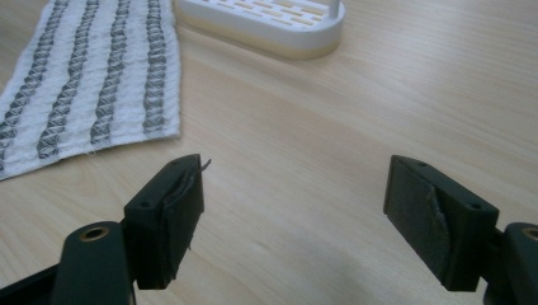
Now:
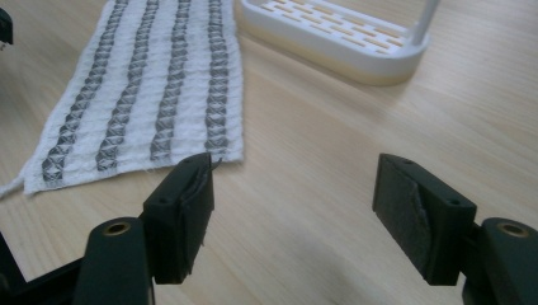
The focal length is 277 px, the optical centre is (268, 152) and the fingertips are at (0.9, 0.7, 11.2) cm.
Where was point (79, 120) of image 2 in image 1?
[19, 115]
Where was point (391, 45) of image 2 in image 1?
[315, 21]
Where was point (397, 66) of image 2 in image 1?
[319, 39]
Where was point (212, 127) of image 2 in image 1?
[150, 109]
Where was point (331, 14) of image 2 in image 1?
[262, 0]
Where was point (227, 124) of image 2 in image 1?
[165, 105]
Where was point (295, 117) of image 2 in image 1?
[229, 94]
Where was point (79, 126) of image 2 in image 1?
[19, 121]
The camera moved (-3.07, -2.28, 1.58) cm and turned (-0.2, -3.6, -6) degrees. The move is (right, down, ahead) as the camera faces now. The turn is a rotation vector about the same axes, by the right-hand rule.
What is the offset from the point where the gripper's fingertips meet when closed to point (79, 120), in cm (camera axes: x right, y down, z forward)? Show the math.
In image 1: (19, 115)
Lens distortion: small
Corrected for the turn = (19, 115) rotated by (0.2, 3.6, 6) degrees = (54, 92)
Disparity in y = 92 - 120 = -28 px
Pixels from centre = 92 - 152 = -60 px
Depth = (focal length * move down - pixels from centre * move ahead) / disparity = (277 * (-2.28) - (-60) * 1.58) / (-28) = (-631.56 - (-94.8)) / (-28) = -536.76 / (-28) = 19.2 cm
Right of the camera ~ -13.3 cm
Down from the camera ~ -2.3 cm
From the fingertips = (right, down, depth) - fingertips = (-13.3, -2.3, 19.2) - (0.9, 0.7, 11.2) = (-14.2, -3.0, 8.0) cm
Between the fingers? no
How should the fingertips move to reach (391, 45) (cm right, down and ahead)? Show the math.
In image 1: (315, 21)
Lens distortion: small
Corrected for the turn = (315, 21) rotated by (0.2, 3.6, 6) degrees = (347, 25)
Disparity in x = 347 - 391 = -44 px
Pixels from centre = 347 - 268 = 79 px
Depth = (focal length * move right - pixels from centre * move ahead) / disparity = (277 * (-3.07) - 79 * 1.58) / (-44) = (-850.39 - 124.82) / (-44) = -975.21 / (-44) = 22.2 cm
Right of the camera = (x - centre x) * depth / focal length = (391 - 268) * 22.2 / 277 = 9.9 cm
Down from the camera = (y - centre y) * depth / focal length = (45 - 152) * 22.2 / 277 = -8.6 cm
From the fingertips = (right, down, depth) - fingertips = (9.9, -8.6, 22.2) - (0.9, 0.7, 11.2) = (9.0, -9.3, 11.0) cm
Between the fingers? no
